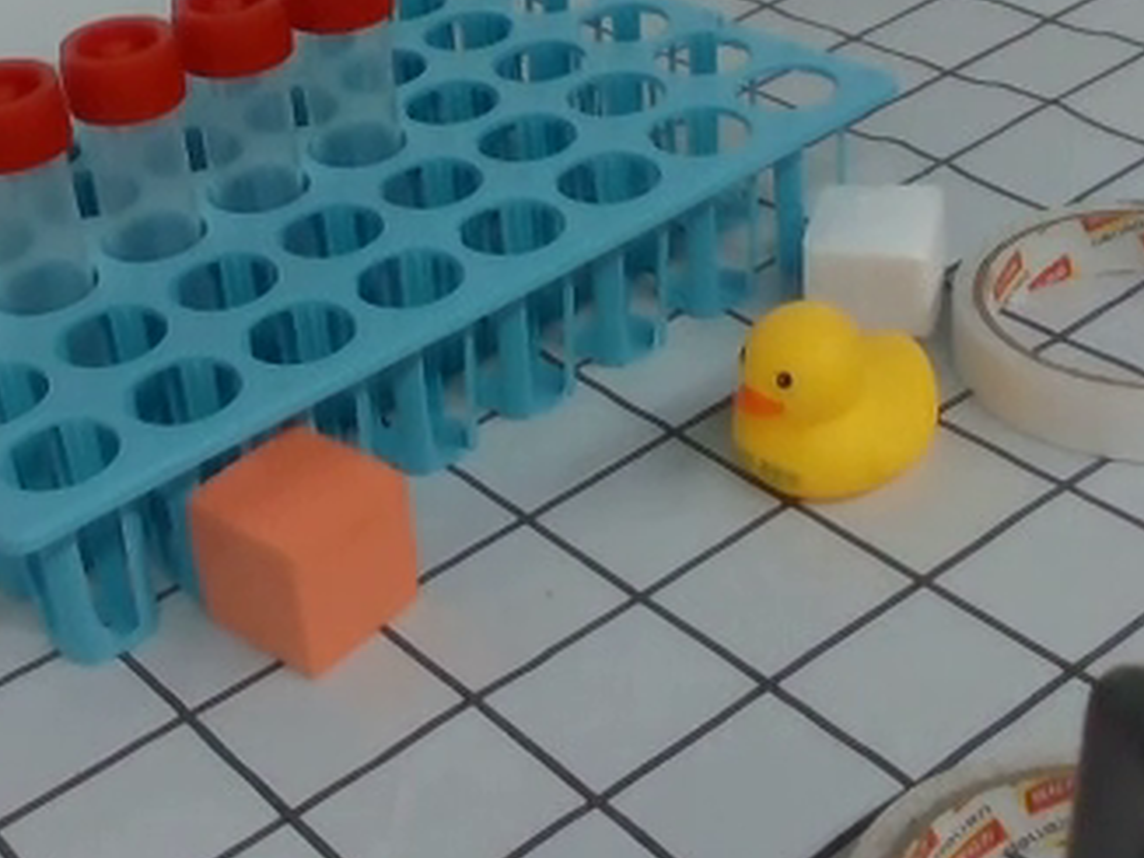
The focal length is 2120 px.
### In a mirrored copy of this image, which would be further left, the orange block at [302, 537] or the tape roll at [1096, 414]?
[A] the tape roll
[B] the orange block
A

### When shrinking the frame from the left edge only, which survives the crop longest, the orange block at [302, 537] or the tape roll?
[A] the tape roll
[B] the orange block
A

